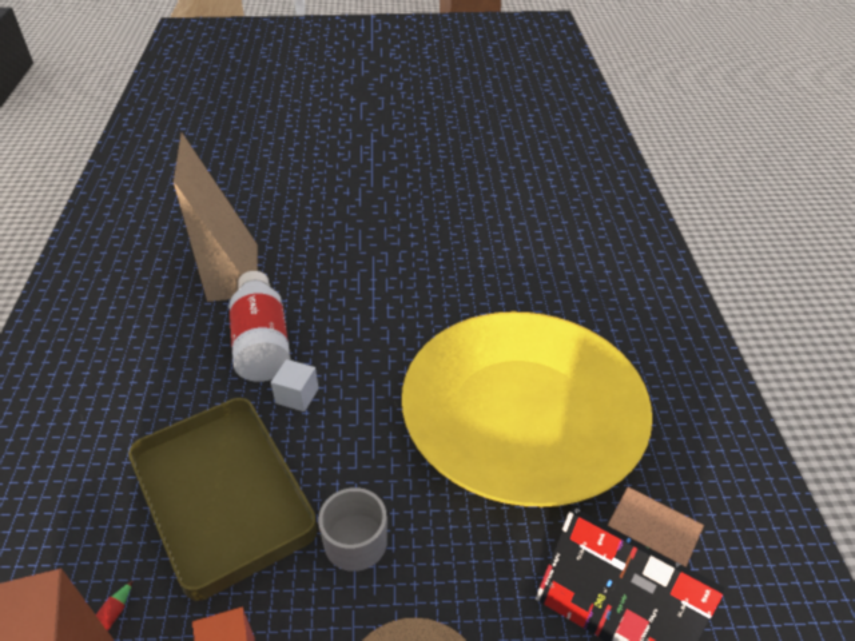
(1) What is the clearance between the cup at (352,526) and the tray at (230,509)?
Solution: approx. 0.007 m
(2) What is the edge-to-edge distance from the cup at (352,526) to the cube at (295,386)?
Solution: approx. 0.113 m
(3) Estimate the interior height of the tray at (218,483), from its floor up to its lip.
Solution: approx. 0.015 m
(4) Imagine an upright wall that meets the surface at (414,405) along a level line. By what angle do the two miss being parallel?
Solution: approx. 61 deg
